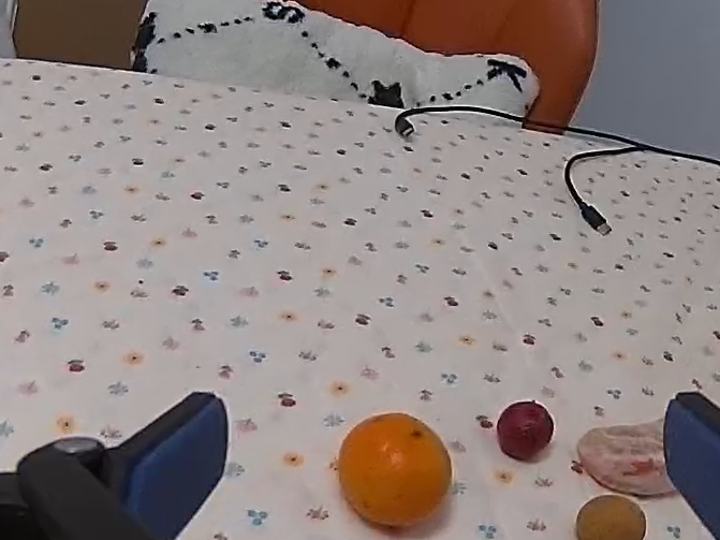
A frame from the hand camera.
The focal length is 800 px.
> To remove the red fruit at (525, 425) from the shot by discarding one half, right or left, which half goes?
right
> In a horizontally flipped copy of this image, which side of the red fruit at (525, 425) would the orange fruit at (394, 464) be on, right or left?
right
